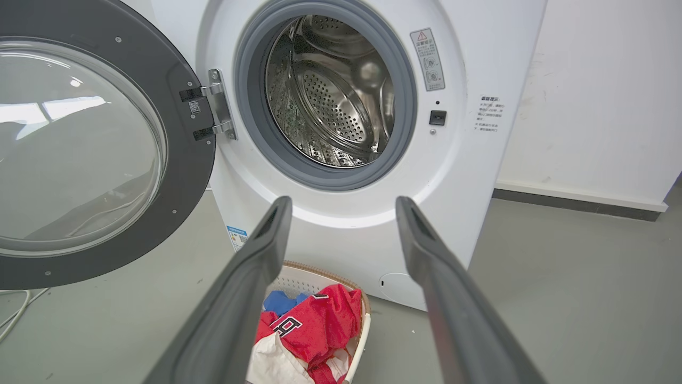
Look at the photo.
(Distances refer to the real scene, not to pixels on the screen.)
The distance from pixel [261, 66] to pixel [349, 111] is 38 centimeters.
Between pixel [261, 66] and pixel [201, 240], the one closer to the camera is pixel [261, 66].
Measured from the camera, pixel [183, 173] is 50 centimeters away.
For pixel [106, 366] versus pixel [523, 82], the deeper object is pixel [106, 366].
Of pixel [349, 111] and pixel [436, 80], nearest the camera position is pixel [436, 80].
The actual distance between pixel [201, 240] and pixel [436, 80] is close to 88 centimeters.
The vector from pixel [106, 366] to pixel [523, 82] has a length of 95 centimeters.
